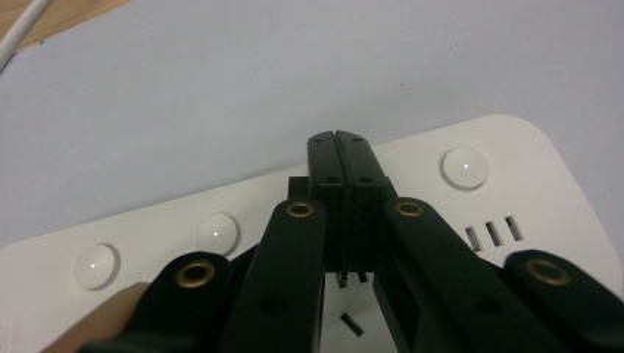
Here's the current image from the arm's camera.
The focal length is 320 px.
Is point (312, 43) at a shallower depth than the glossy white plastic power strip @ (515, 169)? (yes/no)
no
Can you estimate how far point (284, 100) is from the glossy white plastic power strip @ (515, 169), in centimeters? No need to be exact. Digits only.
10
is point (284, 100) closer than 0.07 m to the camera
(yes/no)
no
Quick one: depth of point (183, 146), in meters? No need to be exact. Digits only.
0.16
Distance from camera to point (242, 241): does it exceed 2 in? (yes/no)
yes
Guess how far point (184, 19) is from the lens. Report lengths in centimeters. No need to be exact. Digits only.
19
